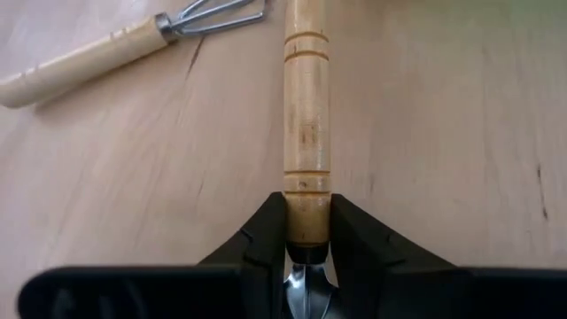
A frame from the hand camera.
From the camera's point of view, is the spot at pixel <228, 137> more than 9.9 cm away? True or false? true
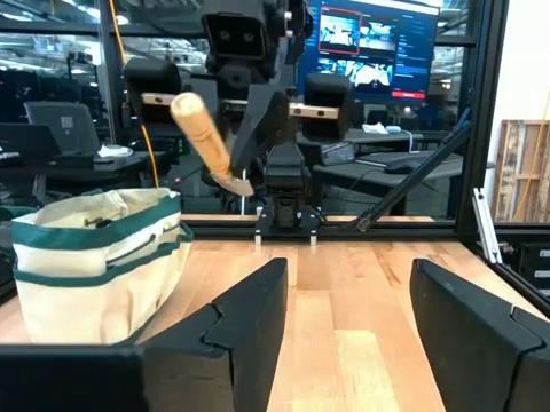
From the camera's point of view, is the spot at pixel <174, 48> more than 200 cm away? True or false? true
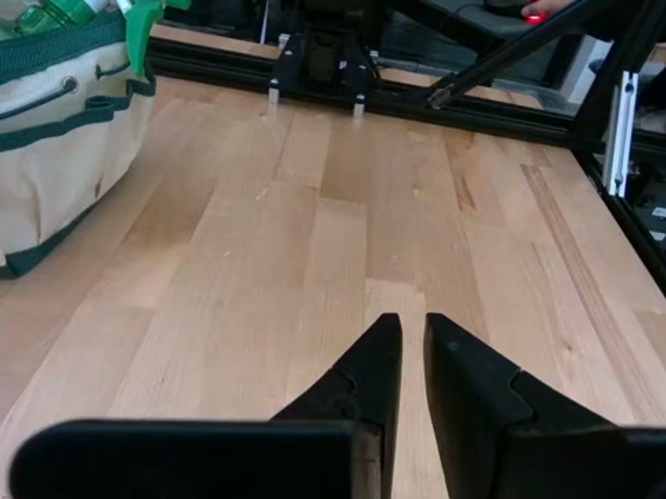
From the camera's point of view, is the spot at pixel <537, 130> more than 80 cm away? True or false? false
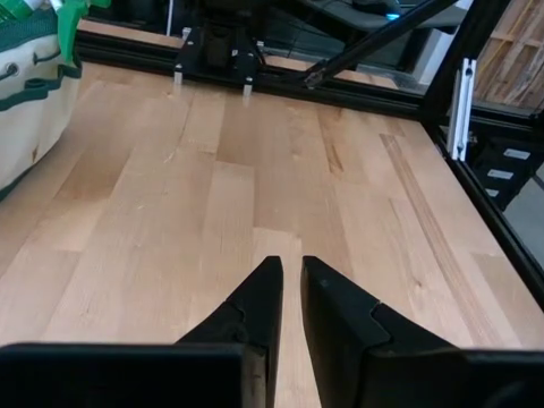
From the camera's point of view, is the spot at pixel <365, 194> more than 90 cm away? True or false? false
